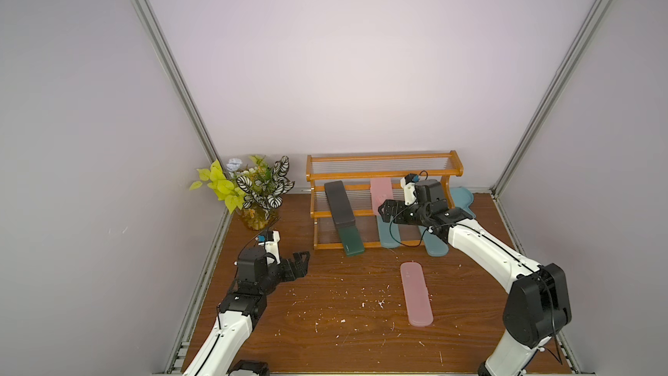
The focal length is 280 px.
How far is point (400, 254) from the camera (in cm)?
103.1
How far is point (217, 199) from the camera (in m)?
0.905
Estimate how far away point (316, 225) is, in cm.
105.9
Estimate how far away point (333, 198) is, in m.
0.972
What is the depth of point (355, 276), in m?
0.974
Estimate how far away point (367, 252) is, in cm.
103.1
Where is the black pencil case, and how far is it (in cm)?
(343, 214), 94.2 cm
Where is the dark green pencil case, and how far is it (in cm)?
(352, 242), 103.0 cm
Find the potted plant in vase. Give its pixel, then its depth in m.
(252, 191), 0.880 m
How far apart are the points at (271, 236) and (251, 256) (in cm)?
11.1
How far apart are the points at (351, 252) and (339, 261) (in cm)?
6.2
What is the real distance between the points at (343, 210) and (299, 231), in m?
0.246
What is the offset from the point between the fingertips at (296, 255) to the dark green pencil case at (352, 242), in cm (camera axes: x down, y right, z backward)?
-1.9, 17.1, -19.3
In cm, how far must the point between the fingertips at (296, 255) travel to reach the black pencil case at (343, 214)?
21.2
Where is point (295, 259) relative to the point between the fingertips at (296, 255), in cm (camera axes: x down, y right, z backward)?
-0.2, 1.2, 9.0
